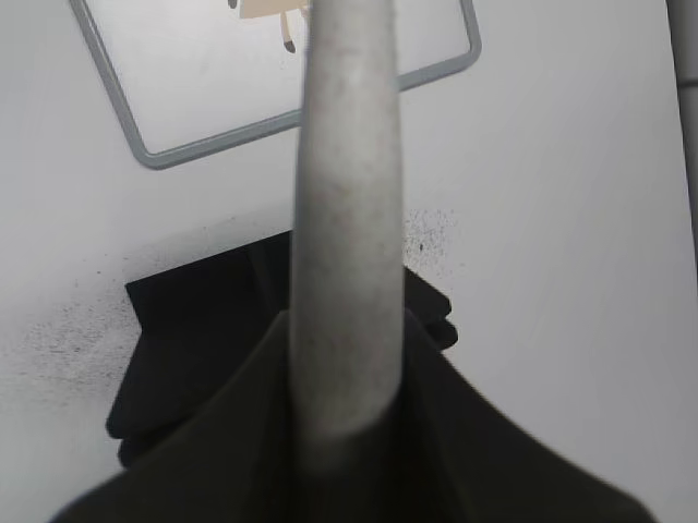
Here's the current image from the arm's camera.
measured depth of the point at 412,491 ... 8 centimeters
measured depth of the point at 602,324 ... 40 centimeters
measured depth of the point at 141,145 ... 31 centimeters
measured depth of the point at 328,150 ... 8 centimeters
measured depth of the point at 632,436 ... 43 centimeters
